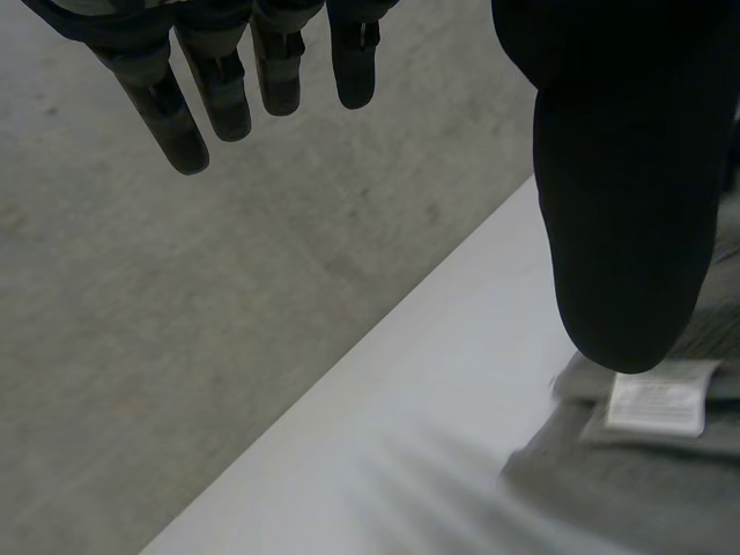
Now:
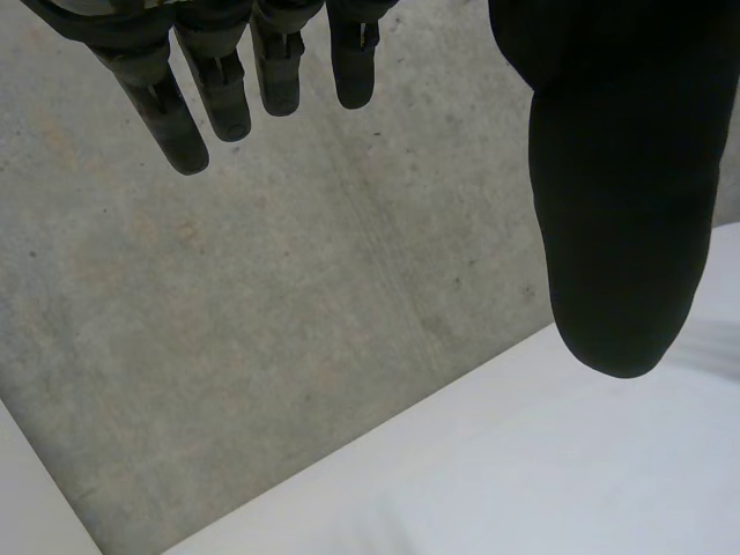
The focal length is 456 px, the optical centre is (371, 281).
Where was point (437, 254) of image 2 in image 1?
[324, 190]
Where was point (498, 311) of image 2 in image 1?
[406, 238]
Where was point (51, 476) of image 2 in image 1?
out of view
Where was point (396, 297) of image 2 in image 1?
[289, 246]
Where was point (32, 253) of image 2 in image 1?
out of view
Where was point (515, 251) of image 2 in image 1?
[407, 172]
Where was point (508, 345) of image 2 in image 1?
[425, 272]
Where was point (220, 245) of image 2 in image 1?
[61, 227]
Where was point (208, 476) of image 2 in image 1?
[116, 503]
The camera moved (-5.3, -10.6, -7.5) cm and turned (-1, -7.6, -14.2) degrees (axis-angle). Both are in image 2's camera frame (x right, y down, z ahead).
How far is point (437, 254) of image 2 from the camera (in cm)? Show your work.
Same point in image 1: (324, 190)
Lens distortion: small
Corrected for the turn = (324, 190) rotated by (1, 7.6, 14.2) degrees = (409, 181)
Parallax in y = 181 - 254 = -73 px
Pixels from centre = 181 - 281 = -100 px
Depth = (focal length · move down - pixels from centre · move ahead) / parallax = (456 · (-10.6) - (-100) · (-7.5)) / (-73) = (-4833.6 - 750) / (-73) = -5583.6 / (-73) = 76.5 cm
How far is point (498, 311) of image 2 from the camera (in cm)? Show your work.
Same point in image 1: (406, 238)
Lens distortion: small
Corrected for the turn = (406, 238) rotated by (1, 7.6, 14.2) degrees = (478, 247)
Parallax in y = 247 - 311 = -64 px
Pixels from centre = 247 - 281 = -34 px
Depth = (focal length · move down - pixels from centre · move ahead) / parallax = (456 · (-10.6) - (-34) · (-7.5)) / (-64) = (-4833.6 - 255) / (-64) = -5088.6 / (-64) = 79.5 cm
